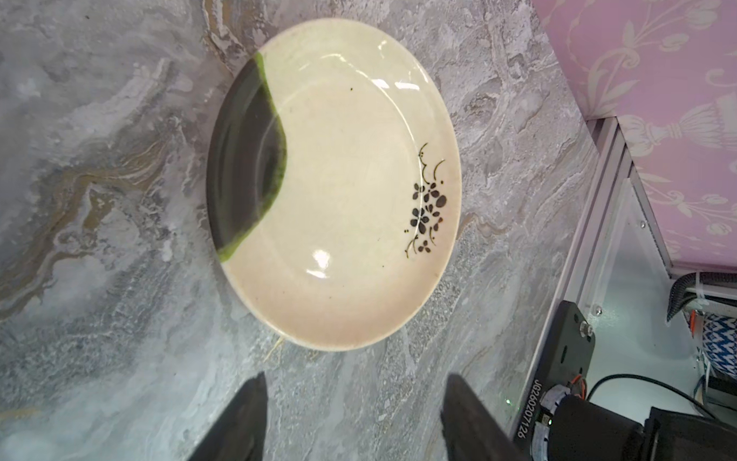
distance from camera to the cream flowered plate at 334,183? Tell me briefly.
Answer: The range from the camera to the cream flowered plate at 334,183 is 0.189 m.
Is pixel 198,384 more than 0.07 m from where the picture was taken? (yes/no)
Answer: yes
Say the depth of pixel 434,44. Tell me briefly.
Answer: The distance between the lens and pixel 434,44 is 0.232 m.
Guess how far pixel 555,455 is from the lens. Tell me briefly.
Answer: The distance from the camera to pixel 555,455 is 0.302 m.
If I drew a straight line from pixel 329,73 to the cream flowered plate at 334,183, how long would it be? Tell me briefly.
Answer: The real-world distance between pixel 329,73 and the cream flowered plate at 334,183 is approximately 0.053 m.
